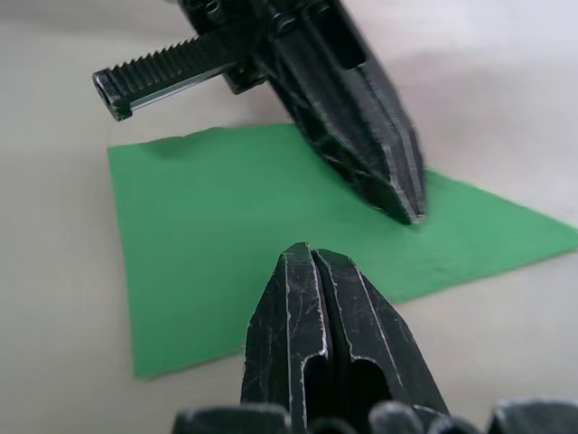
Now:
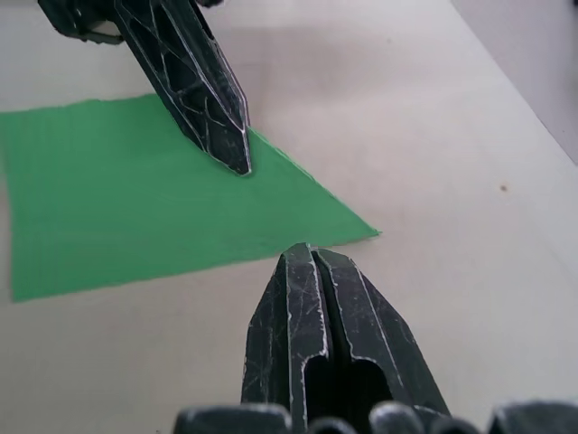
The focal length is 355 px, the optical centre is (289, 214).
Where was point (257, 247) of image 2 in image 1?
hidden
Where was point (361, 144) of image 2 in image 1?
[562, 207]
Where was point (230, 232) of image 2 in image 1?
hidden
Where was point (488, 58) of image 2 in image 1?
out of view
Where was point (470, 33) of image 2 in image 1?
out of view
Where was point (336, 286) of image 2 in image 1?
on the gripper
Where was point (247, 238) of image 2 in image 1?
hidden
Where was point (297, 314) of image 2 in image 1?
on the gripper
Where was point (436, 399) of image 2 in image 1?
on the gripper
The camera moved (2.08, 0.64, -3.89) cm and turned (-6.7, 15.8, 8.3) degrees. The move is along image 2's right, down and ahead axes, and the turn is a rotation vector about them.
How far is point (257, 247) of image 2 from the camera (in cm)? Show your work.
Match in image 1: hidden, so can't triangulate
Depth by eye ≈ 13.7 cm
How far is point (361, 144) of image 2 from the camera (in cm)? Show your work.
Match in image 1: (562, 207)
Lens distortion: small
With the camera's turn undone = (562, 207) rotated by (6.7, -15.8, -8.3) degrees = (428, 141)
Shift in x = 428 - 361 = 67 px
Pixels from centre = 428 - 289 = 139 px
Depth = (focal length × move right - pixels from centre × move ahead) / shift = (355 × 2.08 - 139 × (-3.89)) / 67 = (738.4 - (-540.71)) / 67 = 1279.11 / 67 = 19.1 cm
